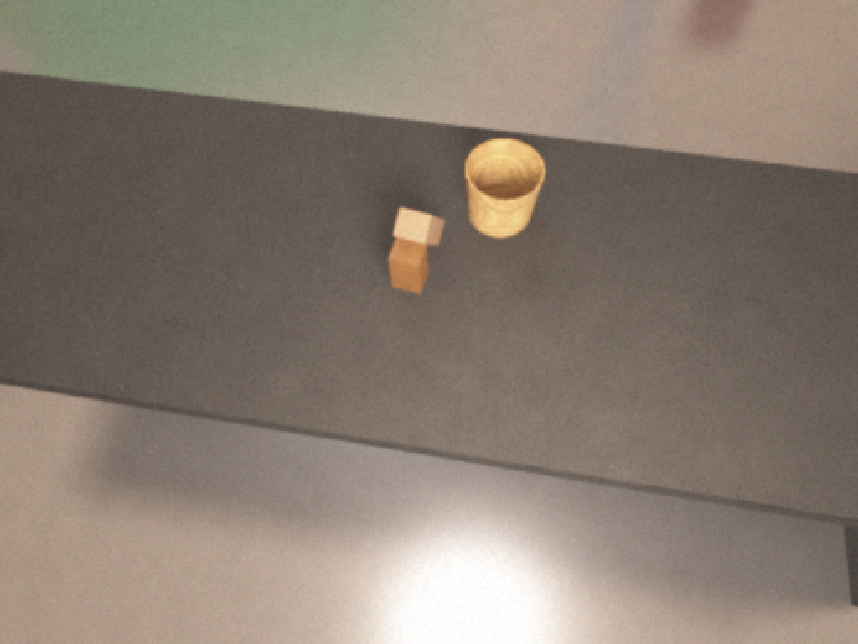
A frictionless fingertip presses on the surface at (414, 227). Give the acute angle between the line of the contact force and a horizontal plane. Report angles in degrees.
57°
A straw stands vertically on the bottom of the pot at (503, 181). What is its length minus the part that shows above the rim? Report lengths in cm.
8.9 centimetres
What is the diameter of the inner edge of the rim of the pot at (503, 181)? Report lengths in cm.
10.2 centimetres
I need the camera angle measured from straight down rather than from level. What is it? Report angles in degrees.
26°
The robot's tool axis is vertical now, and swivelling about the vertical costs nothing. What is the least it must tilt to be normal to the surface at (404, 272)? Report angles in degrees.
90°
